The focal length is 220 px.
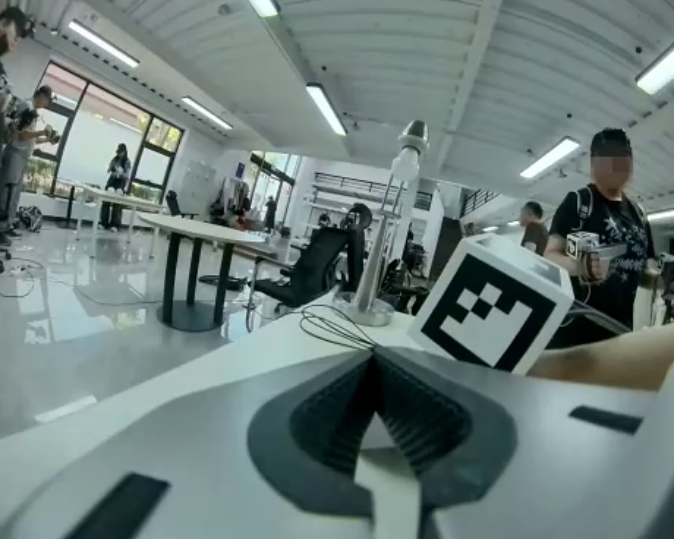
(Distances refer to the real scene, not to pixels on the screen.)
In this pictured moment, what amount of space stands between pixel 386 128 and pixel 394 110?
1.608ft

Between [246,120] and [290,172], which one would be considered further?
[290,172]

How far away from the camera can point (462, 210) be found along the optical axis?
4.285 m

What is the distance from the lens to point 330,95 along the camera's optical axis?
2.592 meters

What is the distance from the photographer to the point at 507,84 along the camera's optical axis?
1351 millimetres

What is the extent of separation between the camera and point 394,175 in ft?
1.195

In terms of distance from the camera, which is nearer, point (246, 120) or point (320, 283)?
point (320, 283)

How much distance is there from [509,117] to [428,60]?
4.209 ft

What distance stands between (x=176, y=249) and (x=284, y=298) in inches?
33.93

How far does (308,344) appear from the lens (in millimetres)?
342

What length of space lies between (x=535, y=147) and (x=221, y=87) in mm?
4875

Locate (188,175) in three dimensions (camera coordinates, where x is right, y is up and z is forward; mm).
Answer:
(-3282, 1919, 4190)

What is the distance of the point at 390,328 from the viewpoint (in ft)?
1.574

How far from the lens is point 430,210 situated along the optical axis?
4327 mm

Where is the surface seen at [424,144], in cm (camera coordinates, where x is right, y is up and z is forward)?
(15.3, 22.5, 33.8)

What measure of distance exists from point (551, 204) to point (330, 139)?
16.048 feet

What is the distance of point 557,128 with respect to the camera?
1.538m

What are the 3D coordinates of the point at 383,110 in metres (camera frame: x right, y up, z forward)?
(0.597, 2.263, 2.620)

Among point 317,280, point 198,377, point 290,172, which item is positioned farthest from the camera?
point 290,172

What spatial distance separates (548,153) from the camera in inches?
63.66

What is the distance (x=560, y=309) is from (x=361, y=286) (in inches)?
17.39

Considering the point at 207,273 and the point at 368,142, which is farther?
the point at 368,142

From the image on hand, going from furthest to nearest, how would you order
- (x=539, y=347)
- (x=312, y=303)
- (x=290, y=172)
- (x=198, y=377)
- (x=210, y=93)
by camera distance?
(x=290, y=172) → (x=210, y=93) → (x=312, y=303) → (x=198, y=377) → (x=539, y=347)
